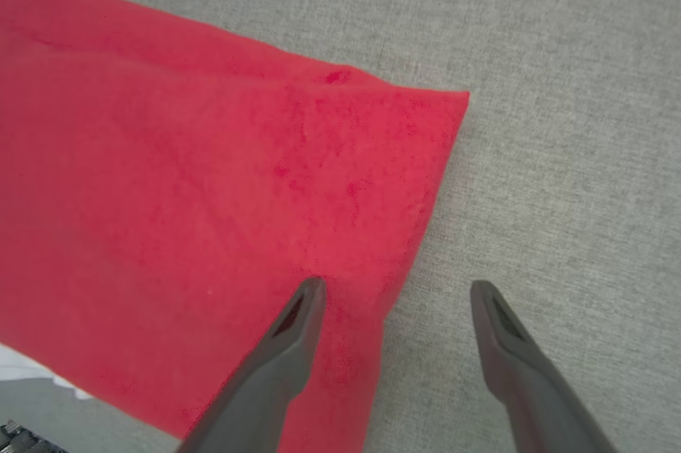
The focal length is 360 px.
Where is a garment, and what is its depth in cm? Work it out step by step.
Pixel: (169, 196)
Edge pixels: (89, 393), (199, 22)
Span in pixels = sqrt((199 - 89)**2 + (393 - 22)**2) = 387 px
True span ~ 15.8 cm
Depth = focal length * true span / span in pixels = 360 * 15.8 / 387 = 14.7 cm
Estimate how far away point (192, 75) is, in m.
0.140
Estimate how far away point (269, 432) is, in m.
0.070
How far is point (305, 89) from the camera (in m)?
0.130
